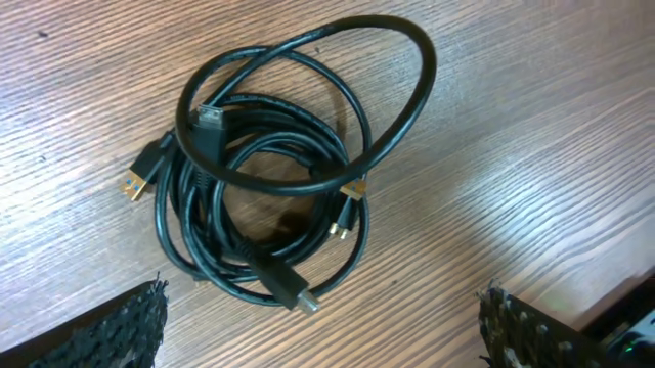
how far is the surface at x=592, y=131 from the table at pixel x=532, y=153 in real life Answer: 2.9in
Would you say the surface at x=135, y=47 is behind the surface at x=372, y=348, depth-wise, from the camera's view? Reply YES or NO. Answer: NO
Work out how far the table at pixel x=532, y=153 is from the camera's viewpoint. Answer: 11.0in
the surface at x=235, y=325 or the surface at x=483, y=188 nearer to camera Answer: the surface at x=235, y=325
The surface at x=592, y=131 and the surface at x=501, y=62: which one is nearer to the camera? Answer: the surface at x=501, y=62
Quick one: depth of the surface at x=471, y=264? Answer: 11.1in
